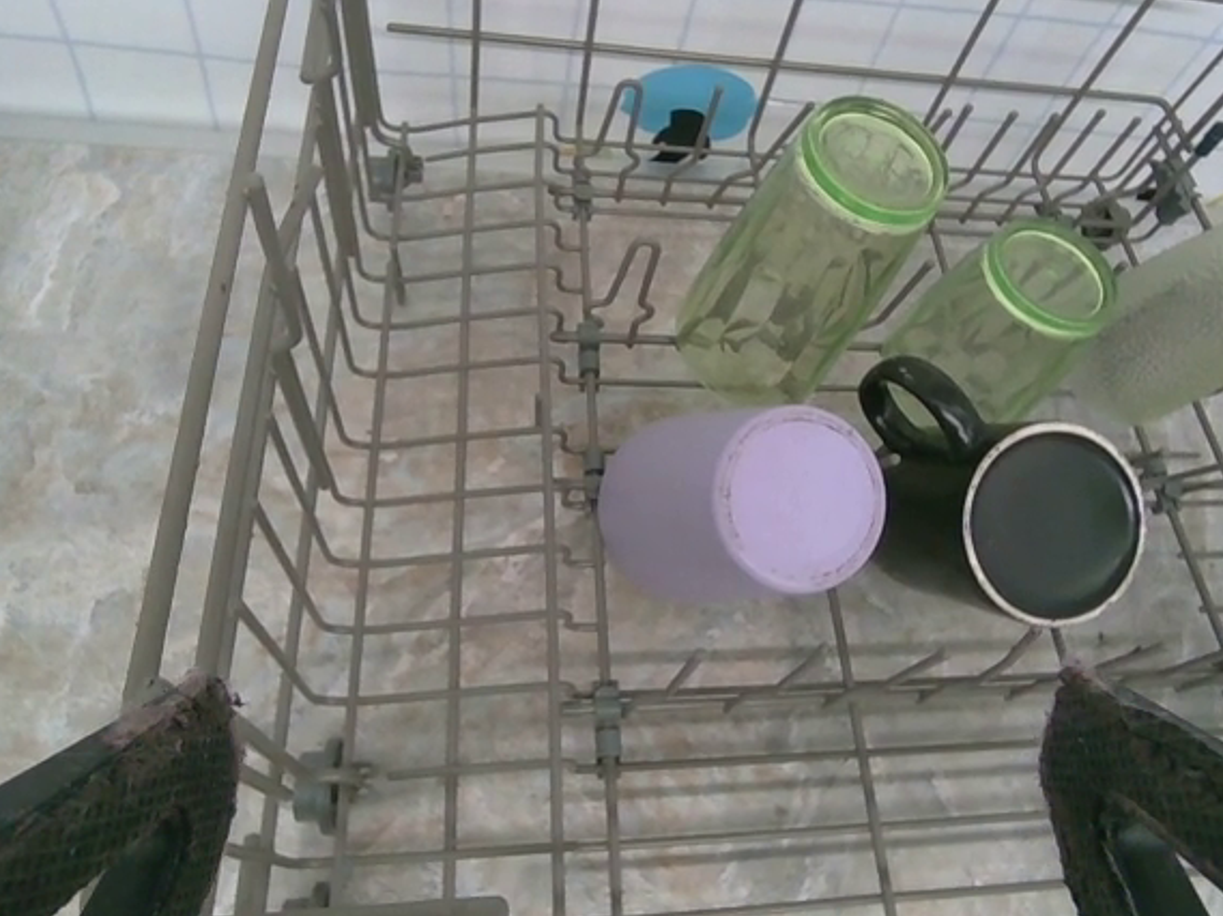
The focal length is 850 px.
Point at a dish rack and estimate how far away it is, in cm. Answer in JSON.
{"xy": [501, 747], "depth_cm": 36.6}
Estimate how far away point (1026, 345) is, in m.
0.374
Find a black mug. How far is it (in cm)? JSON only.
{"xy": [1017, 521], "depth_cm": 32.2}
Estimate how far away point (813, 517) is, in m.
0.269
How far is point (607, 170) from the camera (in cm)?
54.8
